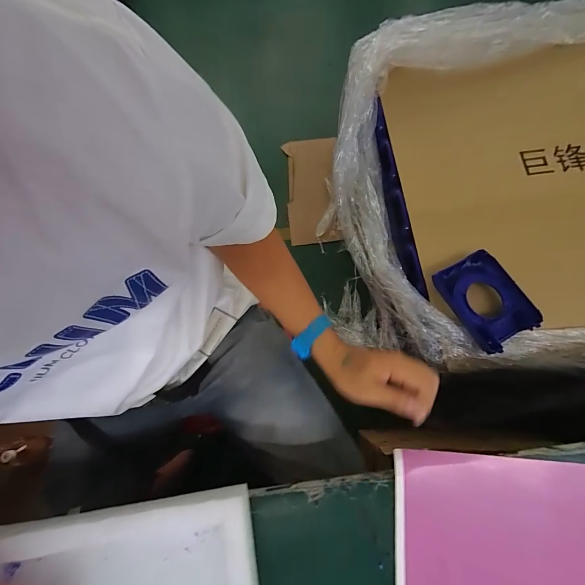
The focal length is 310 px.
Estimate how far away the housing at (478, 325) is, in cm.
74.8
